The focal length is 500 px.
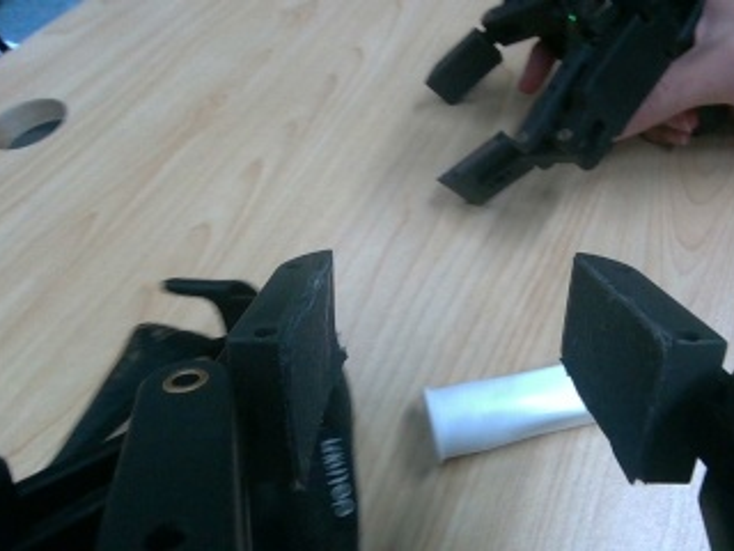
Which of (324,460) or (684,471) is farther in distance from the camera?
(324,460)

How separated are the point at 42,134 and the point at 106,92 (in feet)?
0.156

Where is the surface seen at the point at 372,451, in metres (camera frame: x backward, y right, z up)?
(-0.187, 0.002, -0.066)

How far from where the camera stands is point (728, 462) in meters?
0.066

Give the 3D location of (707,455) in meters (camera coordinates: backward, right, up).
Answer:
(-0.070, 0.051, -0.027)

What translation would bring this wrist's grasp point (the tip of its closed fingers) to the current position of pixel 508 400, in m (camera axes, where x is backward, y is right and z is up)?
(-0.056, 0.030, -0.035)

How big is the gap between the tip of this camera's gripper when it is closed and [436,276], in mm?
114

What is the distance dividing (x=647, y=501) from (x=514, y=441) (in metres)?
0.049

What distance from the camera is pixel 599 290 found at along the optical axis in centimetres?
8.9

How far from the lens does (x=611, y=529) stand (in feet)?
0.525

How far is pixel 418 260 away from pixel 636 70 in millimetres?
119

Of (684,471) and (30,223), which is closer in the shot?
(684,471)

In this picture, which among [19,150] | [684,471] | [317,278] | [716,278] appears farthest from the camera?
[19,150]

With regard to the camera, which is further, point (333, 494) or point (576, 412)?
point (576, 412)

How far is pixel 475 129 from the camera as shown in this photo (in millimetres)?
278

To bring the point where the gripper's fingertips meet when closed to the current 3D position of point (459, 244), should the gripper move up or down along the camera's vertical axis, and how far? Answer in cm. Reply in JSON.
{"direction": "up", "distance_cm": 2.2}

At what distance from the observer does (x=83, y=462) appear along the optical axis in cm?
7.3

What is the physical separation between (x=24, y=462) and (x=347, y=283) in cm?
14.6

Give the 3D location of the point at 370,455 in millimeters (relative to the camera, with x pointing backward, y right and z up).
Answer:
(-186, 2, -67)

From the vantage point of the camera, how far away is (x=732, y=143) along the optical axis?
247mm

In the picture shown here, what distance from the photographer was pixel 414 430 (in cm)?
18.9

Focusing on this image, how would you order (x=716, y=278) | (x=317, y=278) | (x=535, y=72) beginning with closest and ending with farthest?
(x=317, y=278), (x=716, y=278), (x=535, y=72)

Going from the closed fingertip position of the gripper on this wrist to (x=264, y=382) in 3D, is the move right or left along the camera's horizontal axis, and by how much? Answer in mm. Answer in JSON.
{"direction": "left", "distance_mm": 33}

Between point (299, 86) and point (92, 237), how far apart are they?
15.1 cm

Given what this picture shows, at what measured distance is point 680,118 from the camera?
224mm

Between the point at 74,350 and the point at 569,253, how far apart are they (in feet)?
0.748

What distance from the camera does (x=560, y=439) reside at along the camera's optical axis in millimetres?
178
